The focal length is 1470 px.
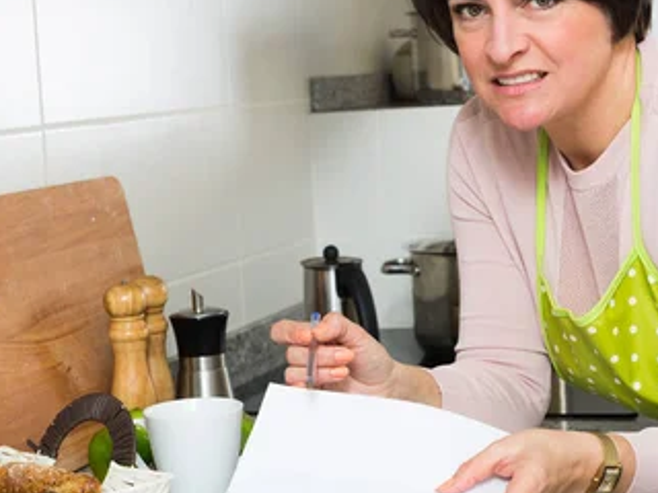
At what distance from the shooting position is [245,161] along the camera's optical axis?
2.29 meters

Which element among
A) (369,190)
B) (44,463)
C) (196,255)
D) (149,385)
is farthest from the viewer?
(369,190)

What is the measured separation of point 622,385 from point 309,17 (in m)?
1.09

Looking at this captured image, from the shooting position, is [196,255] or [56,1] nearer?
[56,1]

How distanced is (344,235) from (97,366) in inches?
33.7

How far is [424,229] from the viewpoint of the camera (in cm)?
251

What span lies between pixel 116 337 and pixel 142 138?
0.38 m

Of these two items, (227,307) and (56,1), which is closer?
(56,1)

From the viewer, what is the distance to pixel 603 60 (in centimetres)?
146

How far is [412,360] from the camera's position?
2.26 meters

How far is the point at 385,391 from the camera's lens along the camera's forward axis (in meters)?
1.53

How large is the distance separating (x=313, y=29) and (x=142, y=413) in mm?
1071

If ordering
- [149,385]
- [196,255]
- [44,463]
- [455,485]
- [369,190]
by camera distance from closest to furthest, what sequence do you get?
[455,485] → [44,463] → [149,385] → [196,255] → [369,190]

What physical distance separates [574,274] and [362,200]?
0.98 metres

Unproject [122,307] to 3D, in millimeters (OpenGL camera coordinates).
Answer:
(-239, -70, -1698)

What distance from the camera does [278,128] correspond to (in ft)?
7.87

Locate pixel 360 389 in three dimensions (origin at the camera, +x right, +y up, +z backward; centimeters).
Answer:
(3, -15, -152)

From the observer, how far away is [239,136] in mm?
2267

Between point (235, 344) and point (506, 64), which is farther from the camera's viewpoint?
point (235, 344)

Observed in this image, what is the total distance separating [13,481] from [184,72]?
2.96 ft

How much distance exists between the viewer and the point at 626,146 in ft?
4.90

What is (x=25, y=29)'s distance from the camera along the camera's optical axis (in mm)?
1741

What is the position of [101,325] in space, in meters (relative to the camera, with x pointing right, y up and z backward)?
(-0.28, -0.10, -1.79)
